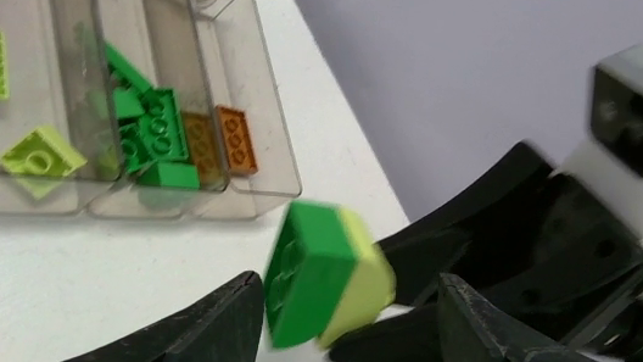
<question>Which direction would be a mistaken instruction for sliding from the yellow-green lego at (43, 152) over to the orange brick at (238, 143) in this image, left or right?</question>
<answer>left</answer>
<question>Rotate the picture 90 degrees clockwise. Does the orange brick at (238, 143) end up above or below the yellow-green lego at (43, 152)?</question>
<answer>below</answer>
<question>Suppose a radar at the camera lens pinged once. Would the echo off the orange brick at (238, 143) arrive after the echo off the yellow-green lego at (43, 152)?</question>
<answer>yes</answer>
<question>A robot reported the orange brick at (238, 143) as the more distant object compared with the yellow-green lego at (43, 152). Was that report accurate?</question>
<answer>yes</answer>
